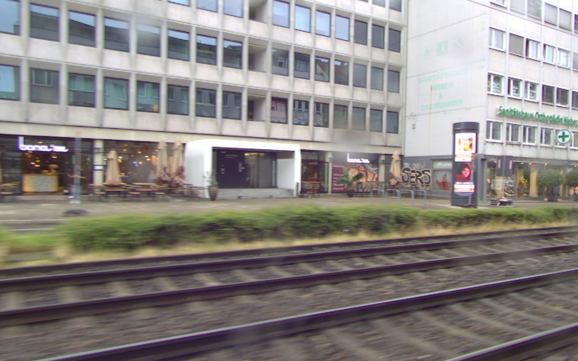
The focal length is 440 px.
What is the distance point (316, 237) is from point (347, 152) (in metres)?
25.9

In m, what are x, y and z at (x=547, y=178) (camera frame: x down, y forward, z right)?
(-0.12, 34.93, 20.11)

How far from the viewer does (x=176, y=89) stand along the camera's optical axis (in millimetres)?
61201

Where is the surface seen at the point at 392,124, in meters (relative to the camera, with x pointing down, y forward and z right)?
(-4.76, 39.21, 9.11)

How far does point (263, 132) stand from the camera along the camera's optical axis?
99.8 feet

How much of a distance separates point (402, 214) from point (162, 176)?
16.9 m

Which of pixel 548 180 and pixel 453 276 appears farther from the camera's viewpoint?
pixel 548 180

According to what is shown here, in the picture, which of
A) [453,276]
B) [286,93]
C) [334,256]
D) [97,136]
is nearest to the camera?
[453,276]

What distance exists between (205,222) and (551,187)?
130 feet

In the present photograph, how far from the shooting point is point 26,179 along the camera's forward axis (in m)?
24.9

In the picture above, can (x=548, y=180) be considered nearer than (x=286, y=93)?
No

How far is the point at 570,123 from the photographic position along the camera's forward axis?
39.3 metres

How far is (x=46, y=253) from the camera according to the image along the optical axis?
729cm

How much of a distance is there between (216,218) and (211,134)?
2025 centimetres

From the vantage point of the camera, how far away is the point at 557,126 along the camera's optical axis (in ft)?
125

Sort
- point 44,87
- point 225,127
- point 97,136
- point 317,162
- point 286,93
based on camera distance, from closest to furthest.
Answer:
point 97,136
point 225,127
point 286,93
point 317,162
point 44,87

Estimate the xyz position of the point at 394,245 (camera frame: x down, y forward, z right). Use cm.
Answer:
(139, 969, 231)

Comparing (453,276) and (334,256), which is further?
(334,256)

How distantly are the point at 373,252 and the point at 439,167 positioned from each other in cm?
2792

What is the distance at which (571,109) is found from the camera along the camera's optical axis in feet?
129

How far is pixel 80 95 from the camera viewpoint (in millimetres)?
54286

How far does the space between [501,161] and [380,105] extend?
11741 mm

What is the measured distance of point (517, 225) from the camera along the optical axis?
46.2ft
